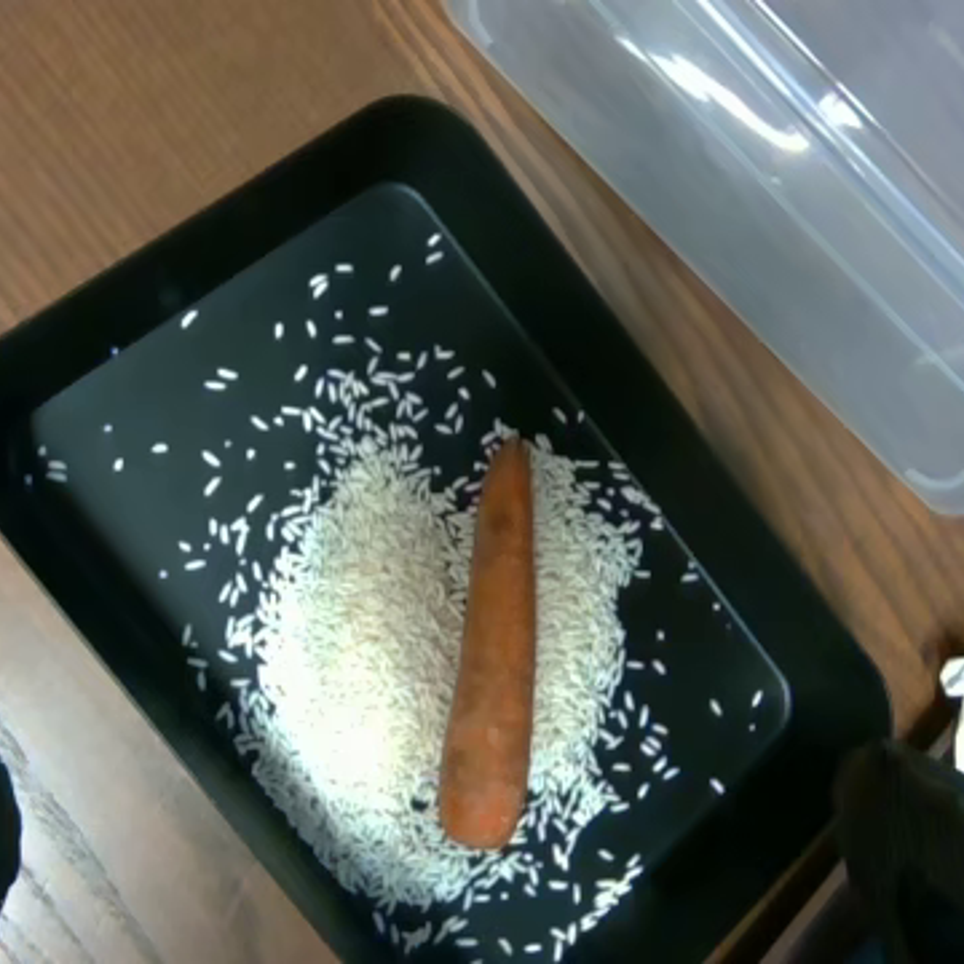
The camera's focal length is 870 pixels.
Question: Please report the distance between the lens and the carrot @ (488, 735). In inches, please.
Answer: Roughly 10 in.

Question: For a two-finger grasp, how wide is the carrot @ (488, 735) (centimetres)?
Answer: Best guess: 2 cm.

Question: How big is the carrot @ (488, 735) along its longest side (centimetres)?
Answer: About 13 cm, I think.

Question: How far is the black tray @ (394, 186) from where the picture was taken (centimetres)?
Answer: Estimated at 31 cm.

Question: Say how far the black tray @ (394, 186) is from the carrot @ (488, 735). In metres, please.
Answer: Close to 0.19 m.

